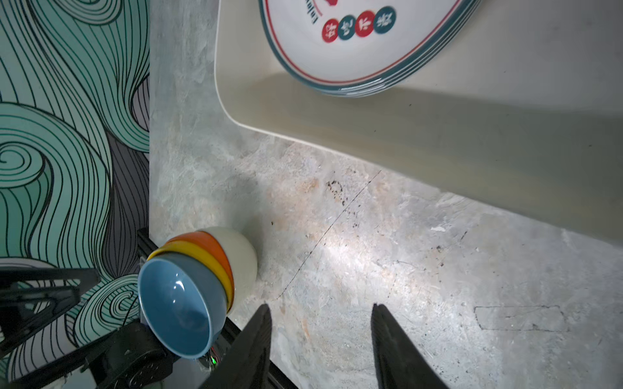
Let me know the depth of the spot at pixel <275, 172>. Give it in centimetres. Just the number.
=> 29.1
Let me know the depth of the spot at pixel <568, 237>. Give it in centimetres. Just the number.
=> 15.1
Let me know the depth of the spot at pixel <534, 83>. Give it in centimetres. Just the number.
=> 14.9
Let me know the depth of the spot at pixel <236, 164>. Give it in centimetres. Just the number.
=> 33.4
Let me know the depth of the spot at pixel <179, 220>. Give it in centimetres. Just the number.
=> 45.3
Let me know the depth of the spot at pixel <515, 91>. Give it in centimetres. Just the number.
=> 15.5
